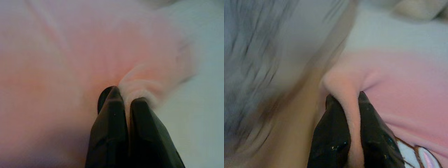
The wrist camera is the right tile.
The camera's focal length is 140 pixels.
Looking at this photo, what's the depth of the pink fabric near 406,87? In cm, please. Estimated at 11.7 cm.
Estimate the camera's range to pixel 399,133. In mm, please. I'd estimate 92 mm.
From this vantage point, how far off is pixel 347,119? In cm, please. About 6.3 cm from the camera.
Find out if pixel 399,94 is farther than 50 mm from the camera Yes.
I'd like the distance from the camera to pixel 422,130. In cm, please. Somewhere near 9.4 cm.
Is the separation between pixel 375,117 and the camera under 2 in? No.
